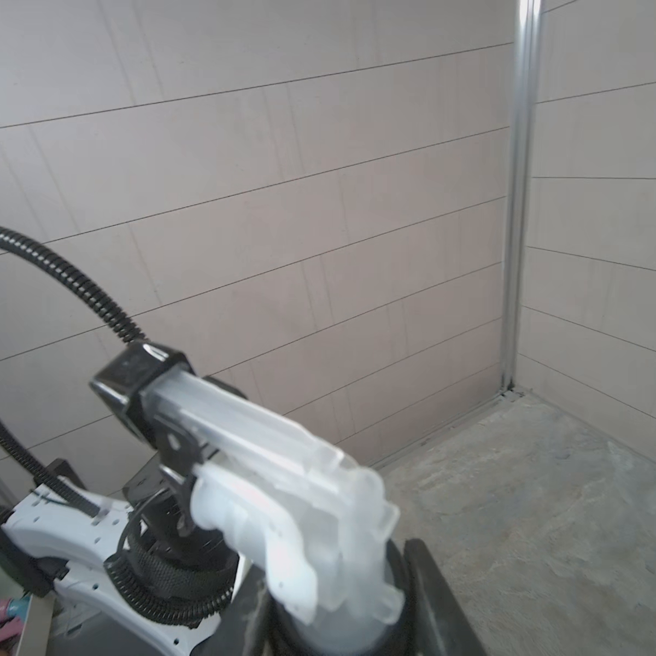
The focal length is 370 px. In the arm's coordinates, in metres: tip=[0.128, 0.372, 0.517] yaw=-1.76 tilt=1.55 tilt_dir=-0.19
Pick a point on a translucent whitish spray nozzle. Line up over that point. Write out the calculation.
Translucent whitish spray nozzle: pixel (285, 482)
Spot straight below the gripper: (342, 558)
Gap right in the image ~ -0.009 m
Gap up in the image ~ 0.004 m
Image right, in the arm's axes = (cos(yaw), sin(yaw)) = (cos(-1.76), sin(-1.76)) = (-0.188, -0.982)
Image up, in the arm's axes = (-sin(yaw), cos(yaw)) = (0.982, -0.188)
Move = gap right * image right + gap up * image up = -0.009 * (-0.188, -0.982) + 0.004 * (0.982, -0.188) = (0.006, 0.008) m
Target = tip + move = (0.128, 0.372) + (0.006, 0.008) = (0.134, 0.380) m
Distance to move = sqrt(0.006**2 + 0.008**2) = 0.010 m
Lined up before the move (within 0.02 m)? 0.010 < 0.02, so yes
